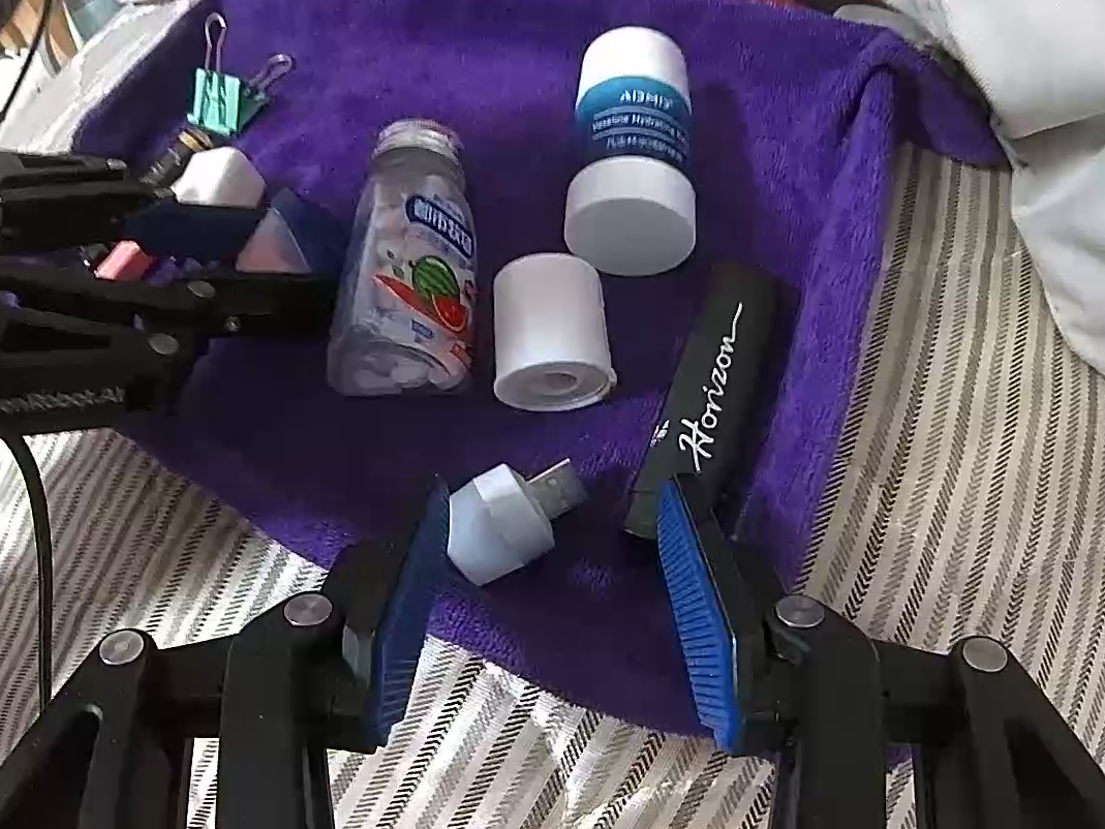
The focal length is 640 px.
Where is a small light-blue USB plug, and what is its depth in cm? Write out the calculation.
Pixel: (505, 514)
Edge pixels: (490, 470), (535, 560)
Apparent span = √((535 - 490)² + (560 - 470)²) = 101 px
Real span ≈ 2.3 cm
Depth = focal length × real span / apparent span = 640 × 2.3 / 101 = 14.6 cm
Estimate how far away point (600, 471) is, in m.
0.157
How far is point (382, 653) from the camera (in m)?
0.070
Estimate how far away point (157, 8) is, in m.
0.372
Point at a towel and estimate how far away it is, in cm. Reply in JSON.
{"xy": [459, 59], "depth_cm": 24.5}
